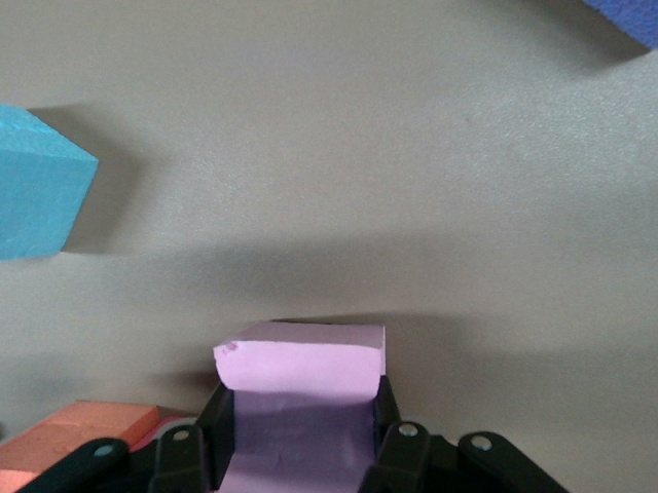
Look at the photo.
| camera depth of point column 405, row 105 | 7 inches |
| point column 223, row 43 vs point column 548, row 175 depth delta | 1 inch |
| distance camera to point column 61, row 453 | 7 inches |
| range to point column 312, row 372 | 5 inches |
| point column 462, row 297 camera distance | 7 inches |
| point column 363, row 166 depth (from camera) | 7 inches |
